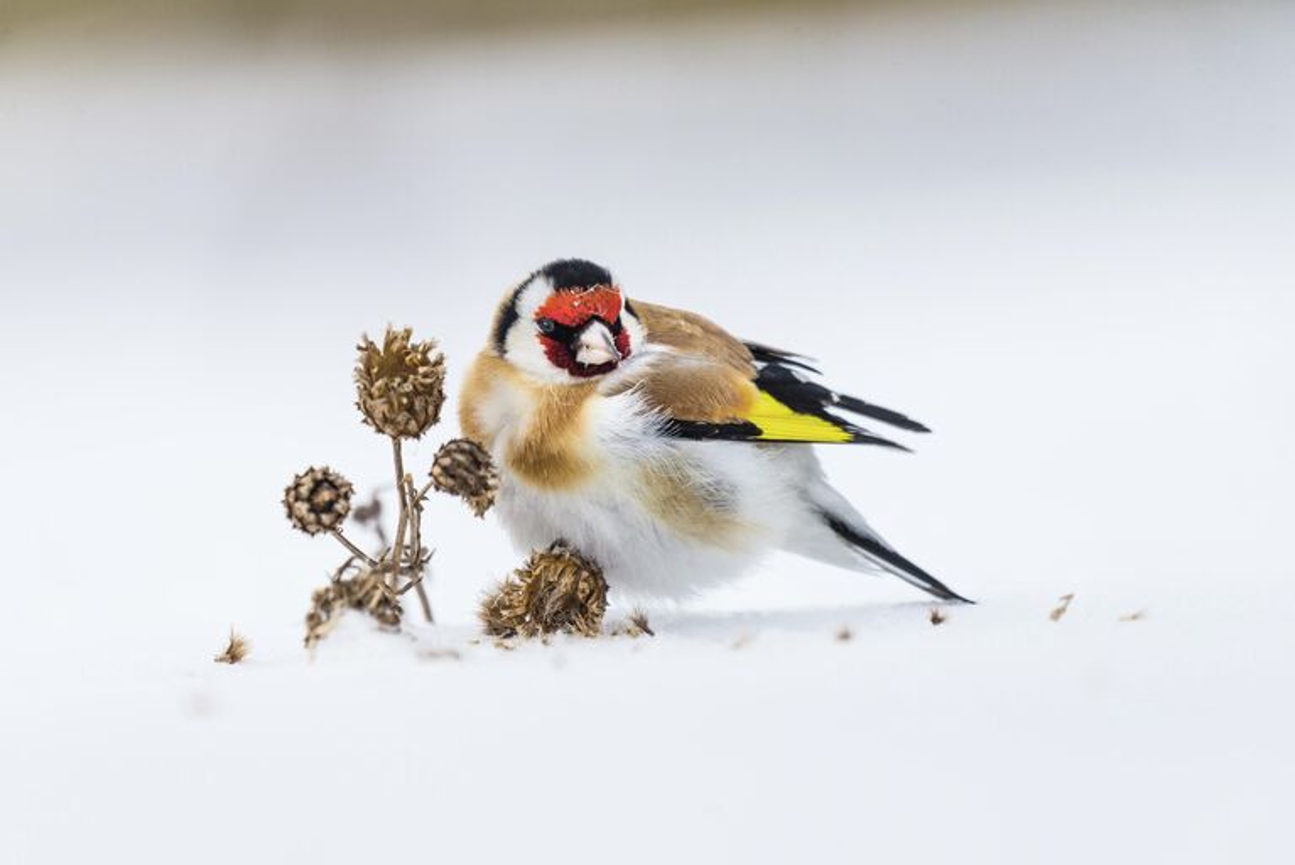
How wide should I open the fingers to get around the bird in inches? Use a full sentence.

A grasp on the bird requires a jaw opening of about 2.1 inches.

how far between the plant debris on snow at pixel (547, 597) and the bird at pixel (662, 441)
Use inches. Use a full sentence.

Measured point to point, the plant debris on snow at pixel (547, 597) and the bird at pixel (662, 441) are 1.5 inches apart.

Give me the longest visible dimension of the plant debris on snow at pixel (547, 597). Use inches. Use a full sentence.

A ruler laid along the plant debris on snow at pixel (547, 597) would read about 1.0 inches.

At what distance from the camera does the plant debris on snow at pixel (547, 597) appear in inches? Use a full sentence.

From the lens, the plant debris on snow at pixel (547, 597) is about 17.8 inches away.

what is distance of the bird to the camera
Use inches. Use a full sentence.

The bird lies at roughly 17.5 inches from the camera.

